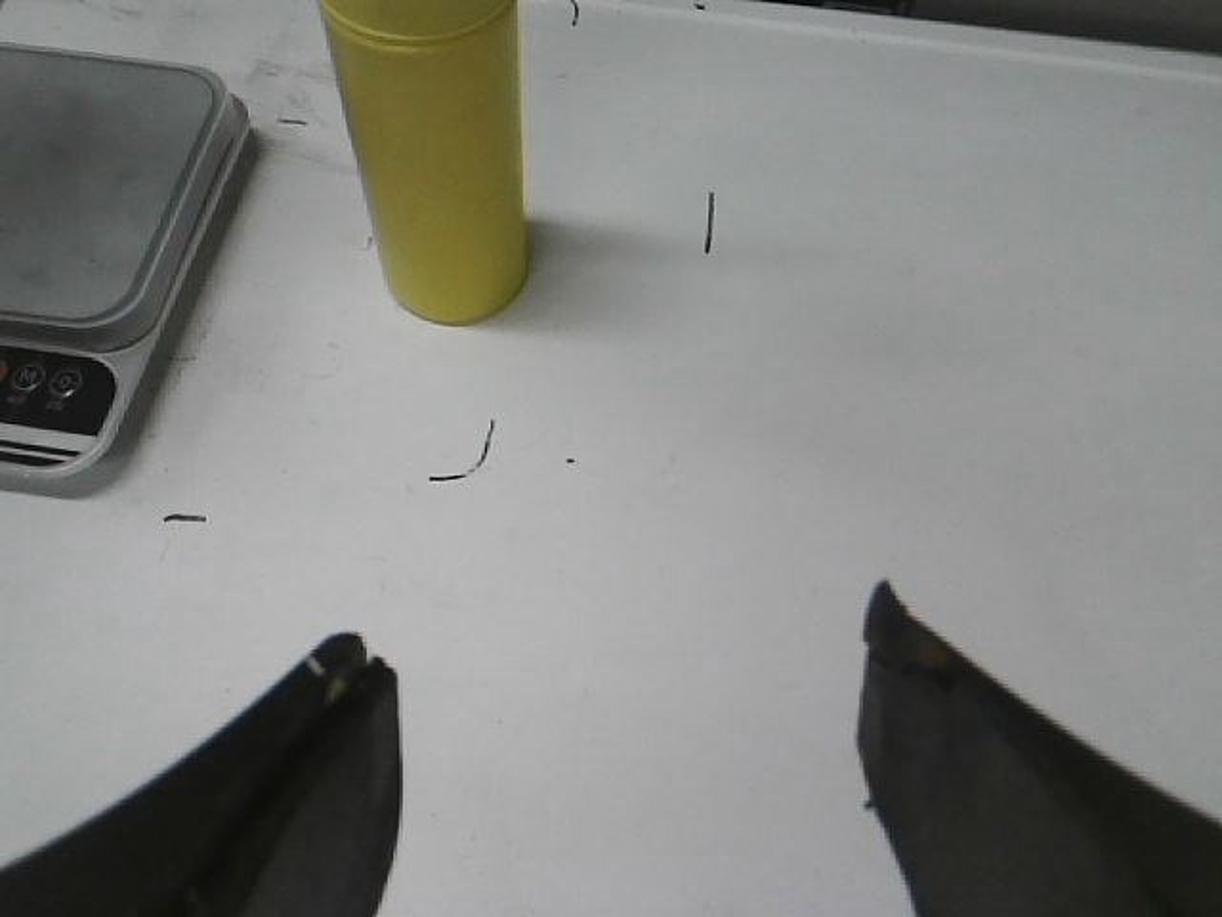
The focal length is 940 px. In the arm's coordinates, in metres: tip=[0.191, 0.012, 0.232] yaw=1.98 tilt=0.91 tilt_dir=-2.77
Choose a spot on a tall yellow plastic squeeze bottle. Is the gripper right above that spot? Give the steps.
Tall yellow plastic squeeze bottle: pixel (426, 67)
Spot straight below the gripper: (604, 899)
Offset right in the image: about -0.054 m
Offset up in the image: about 0.222 m
Image right, in the arm's axes = (cos(yaw), sin(yaw)) = (cos(1.98), sin(1.98)) = (-0.398, 0.917)
Image up, in the arm's axes = (-sin(yaw), cos(yaw)) = (-0.917, -0.398)
Move = offset right * image right + offset up * image up = -0.054 * (-0.398, 0.917) + 0.222 * (-0.917, -0.398) = (-0.182, -0.138) m
Target = tip + move = (0.191, 0.012) + (-0.182, -0.138) = (0.009, -0.126) m
Distance to move = sqrt((-0.182)^2 + (-0.138)^2) = 0.228 m
Lined up (within 0.02 m)? 0.228 >= 0.02, so no
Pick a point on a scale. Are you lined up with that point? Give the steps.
Scale: pixel (121, 151)
Spot straight below the gripper: (604, 899)
Offset right in the image: about -0.201 m
Offset up in the image: about 0.281 m
Image right, in the arm's axes = (cos(yaw), sin(yaw)) = (cos(1.98), sin(1.98)) = (-0.398, 0.917)
Image up, in the arm's axes = (-sin(yaw), cos(yaw)) = (-0.917, -0.398)
Move = offset right * image right + offset up * image up = -0.201 * (-0.398, 0.917) + 0.281 * (-0.917, -0.398) = (-0.178, -0.296) m
Target = tip + move = (0.191, 0.012) + (-0.178, -0.296) = (0.013, -0.284) m
Distance to move = sqrt((-0.178)^2 + (-0.296)^2) = 0.345 m
Lined up (within 0.02 m)? 0.345 >= 0.02, so no
